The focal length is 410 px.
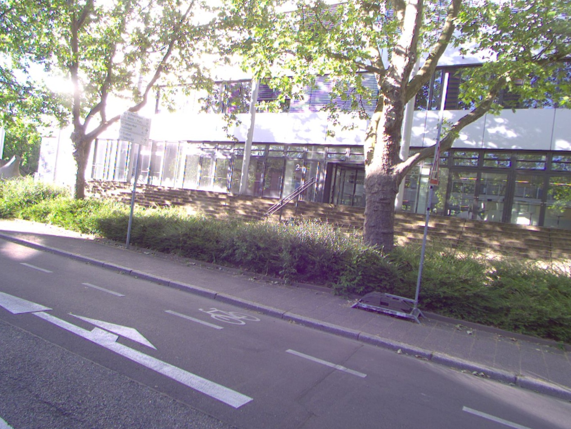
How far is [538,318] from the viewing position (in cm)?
701

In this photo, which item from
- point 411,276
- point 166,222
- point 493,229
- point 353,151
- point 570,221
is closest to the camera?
point 411,276

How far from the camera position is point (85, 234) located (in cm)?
1226

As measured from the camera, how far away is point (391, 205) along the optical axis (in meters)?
8.82

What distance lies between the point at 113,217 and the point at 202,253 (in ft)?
12.0

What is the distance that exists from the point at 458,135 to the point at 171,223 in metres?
7.70

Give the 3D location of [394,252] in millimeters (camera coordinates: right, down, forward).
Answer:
(2230, 764, 8813)

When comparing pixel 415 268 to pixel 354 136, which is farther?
pixel 354 136

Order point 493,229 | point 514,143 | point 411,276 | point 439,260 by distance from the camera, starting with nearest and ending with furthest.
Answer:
1. point 411,276
2. point 439,260
3. point 493,229
4. point 514,143

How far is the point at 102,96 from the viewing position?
15.2 m

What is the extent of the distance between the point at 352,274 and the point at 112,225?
743 cm

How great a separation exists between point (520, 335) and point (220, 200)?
1480cm

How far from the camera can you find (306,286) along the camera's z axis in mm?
8713

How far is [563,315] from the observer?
23.0 ft

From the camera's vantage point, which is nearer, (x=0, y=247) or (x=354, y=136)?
(x=0, y=247)

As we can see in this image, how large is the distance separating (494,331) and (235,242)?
5410 mm

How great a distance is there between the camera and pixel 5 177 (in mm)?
17071

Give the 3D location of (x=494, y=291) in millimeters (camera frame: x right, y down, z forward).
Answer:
(3888, 1378, 8104)

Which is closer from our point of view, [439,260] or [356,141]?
[439,260]

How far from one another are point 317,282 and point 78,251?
19.3 feet

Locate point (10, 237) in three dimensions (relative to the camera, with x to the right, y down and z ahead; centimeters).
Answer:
(-744, 59, 1062)

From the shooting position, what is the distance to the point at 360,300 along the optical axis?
26.7 ft

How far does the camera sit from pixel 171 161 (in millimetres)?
38884
